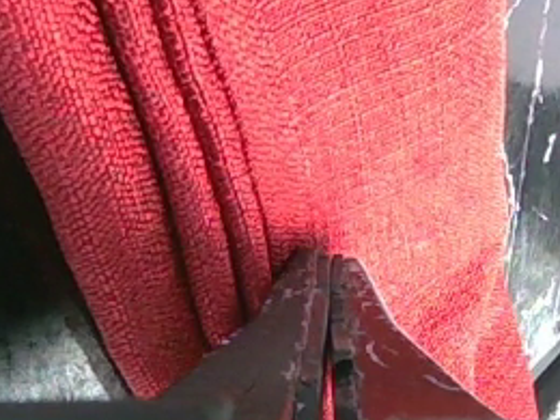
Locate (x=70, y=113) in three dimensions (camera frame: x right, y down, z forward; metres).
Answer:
(-0.025, -0.012, 0.101)

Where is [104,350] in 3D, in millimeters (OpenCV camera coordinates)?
(-27, 21, 133)

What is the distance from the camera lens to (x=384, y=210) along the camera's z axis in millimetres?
157

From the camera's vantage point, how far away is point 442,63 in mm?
151

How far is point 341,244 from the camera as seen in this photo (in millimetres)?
150

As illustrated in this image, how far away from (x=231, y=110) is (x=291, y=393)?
44 mm

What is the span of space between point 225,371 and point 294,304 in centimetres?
2.6

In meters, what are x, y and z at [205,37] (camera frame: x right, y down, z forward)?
(-0.009, -0.022, 0.109)

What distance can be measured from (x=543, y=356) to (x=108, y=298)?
0.210 metres

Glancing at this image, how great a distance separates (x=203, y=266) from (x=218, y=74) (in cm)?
2.8

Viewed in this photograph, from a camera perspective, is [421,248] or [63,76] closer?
[63,76]

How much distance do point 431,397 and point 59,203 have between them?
5.3 centimetres

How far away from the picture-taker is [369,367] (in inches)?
3.73

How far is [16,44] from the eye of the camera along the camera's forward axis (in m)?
0.094

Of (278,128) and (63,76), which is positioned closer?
(63,76)

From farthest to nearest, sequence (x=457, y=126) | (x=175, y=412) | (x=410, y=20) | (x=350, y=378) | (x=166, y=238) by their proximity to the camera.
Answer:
(x=457, y=126) > (x=410, y=20) > (x=166, y=238) > (x=350, y=378) > (x=175, y=412)

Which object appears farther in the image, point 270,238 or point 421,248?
point 421,248

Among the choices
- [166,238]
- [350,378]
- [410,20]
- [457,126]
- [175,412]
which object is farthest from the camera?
[457,126]

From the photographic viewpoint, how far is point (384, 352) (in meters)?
0.100

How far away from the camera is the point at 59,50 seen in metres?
0.096

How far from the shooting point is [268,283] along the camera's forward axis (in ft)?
0.430

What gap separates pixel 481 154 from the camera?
17.4 cm

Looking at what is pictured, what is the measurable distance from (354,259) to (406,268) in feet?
0.081
